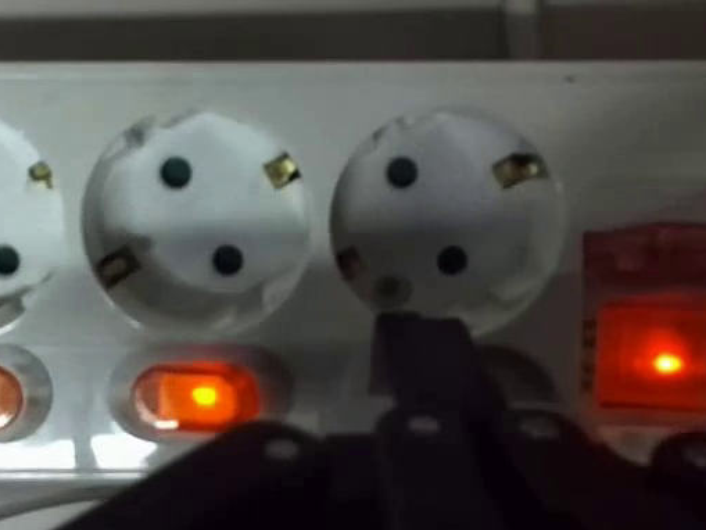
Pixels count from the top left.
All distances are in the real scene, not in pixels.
Q: How far is it from the spot at pixel (268,278) over to the spot at pixel (495,298)? A rough figure will do. Reply in plain English.
A: The estimated distance from the spot at pixel (495,298) to the spot at pixel (268,278) is 4 cm.
Q: Can you tell how far the spot at pixel (690,204) is from the camera? A rough figure will do. Reply in plain English.
A: The depth of the spot at pixel (690,204) is 18 cm.
Q: Estimate depth: the spot at pixel (660,473). A rough figure will do. Reply in plain English.
A: The range from the camera to the spot at pixel (660,473) is 12 cm.
Q: How far away does the spot at pixel (624,310) sit from the point where this was shot? A rough figure will do. Reply in plain English.
A: The spot at pixel (624,310) is at a depth of 18 cm.
Q: Give me the depth of the spot at pixel (633,489). A rough figure will do. Reply in plain English.
A: Relative to the camera, the spot at pixel (633,489) sits at a depth of 11 cm.
Q: Based on this photo, what's the distance between the spot at pixel (624,310) and the spot at pixel (633,489)? A rough figure will do. Reply in plain English.
A: The real-world distance between the spot at pixel (624,310) and the spot at pixel (633,489) is approximately 7 cm.
